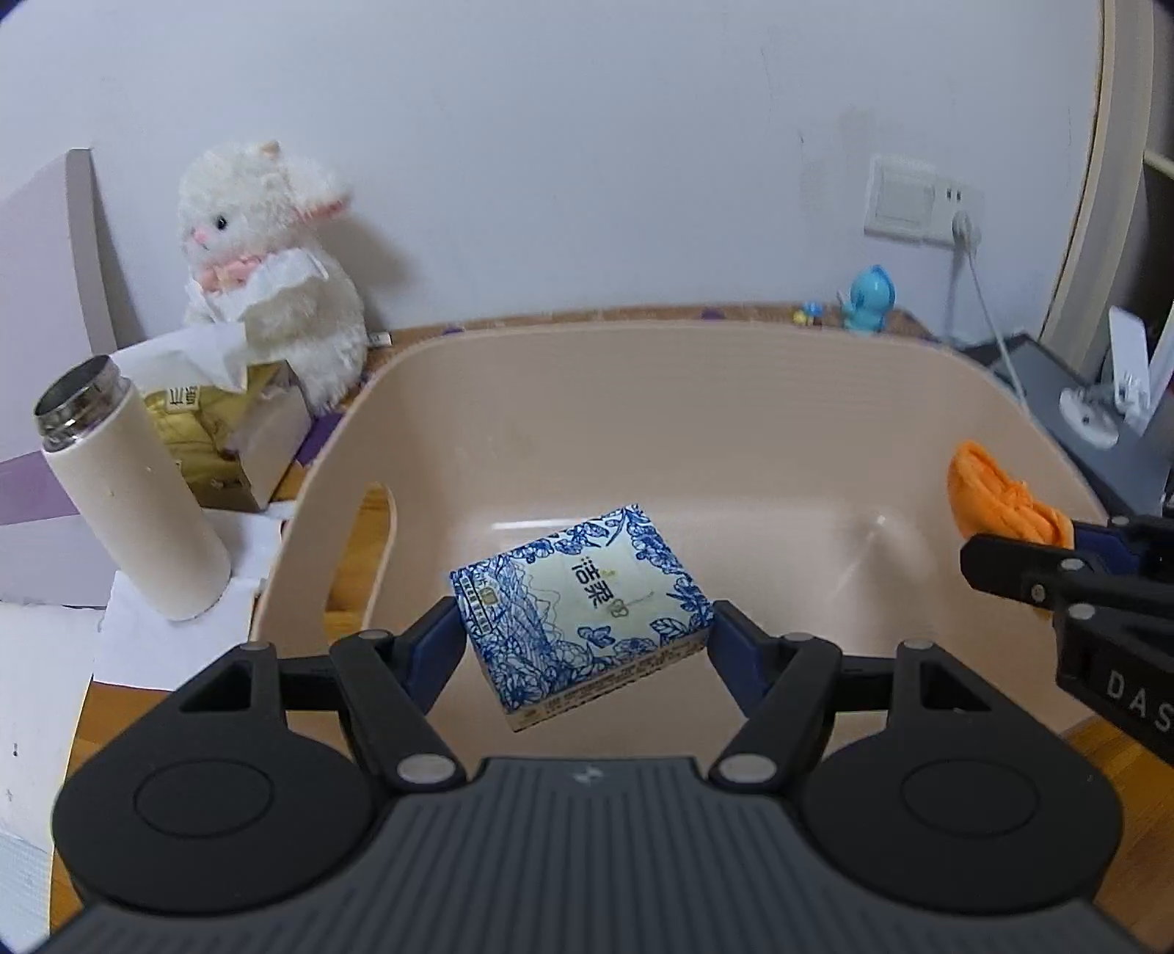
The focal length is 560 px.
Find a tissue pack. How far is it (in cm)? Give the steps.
Position in the image: (583, 609)
Opposite edges: (476, 656), (682, 566)
Apparent span = √((682 - 476)² + (656 - 566)²) = 225 px
Actual span ≈ 6.2 cm
Distance from the camera = focal length · actual span / apparent span = 560 · 6.2 / 225 = 15.4 cm
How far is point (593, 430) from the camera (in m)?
0.284
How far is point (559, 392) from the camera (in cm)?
26.9
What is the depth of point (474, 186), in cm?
42.5
